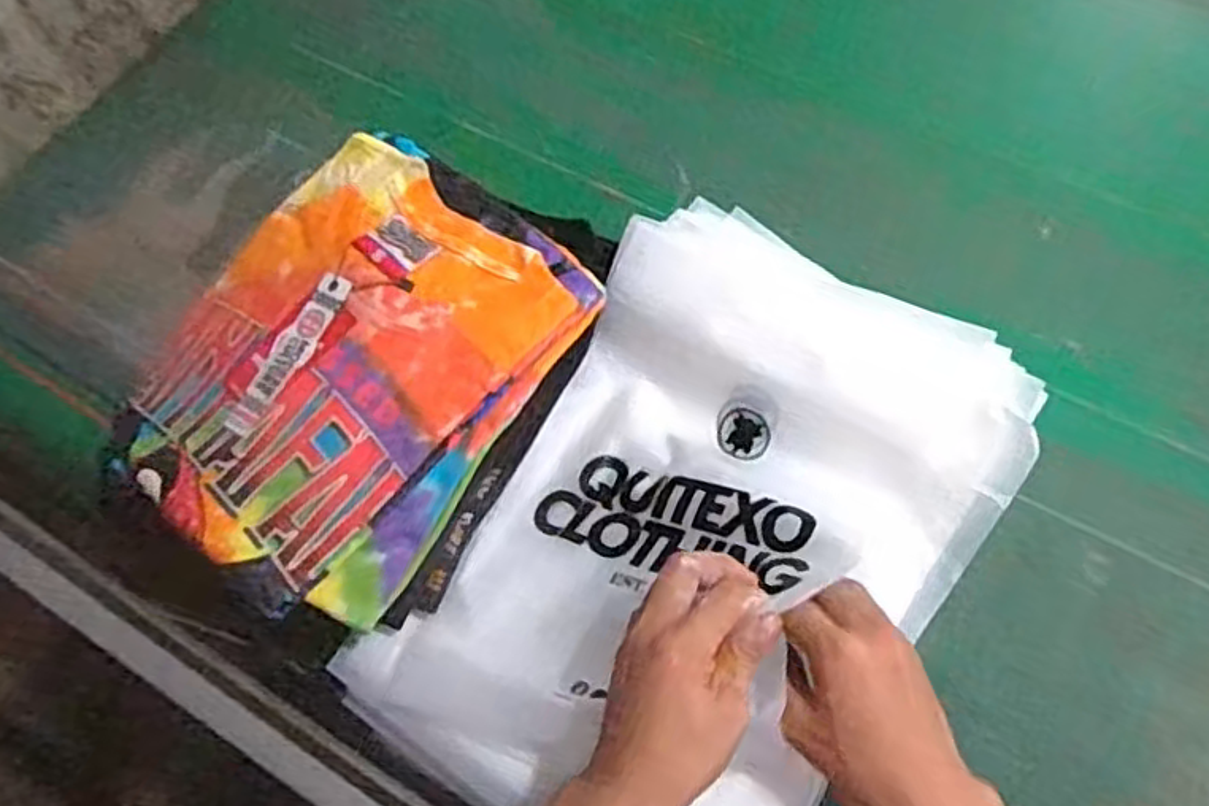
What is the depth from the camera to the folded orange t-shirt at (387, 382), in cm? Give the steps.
Opposite edges: (479, 187), (214, 565)
Physical size across the view: about 29.6 cm
Size in the image = sqrt((479 - 214)^2 + (565 - 187)^2) = 462 px
Focal length: about 930 px
Depth = focal length * physical size / size in the image = 930 * 29.6 / 462 = 59.6 cm
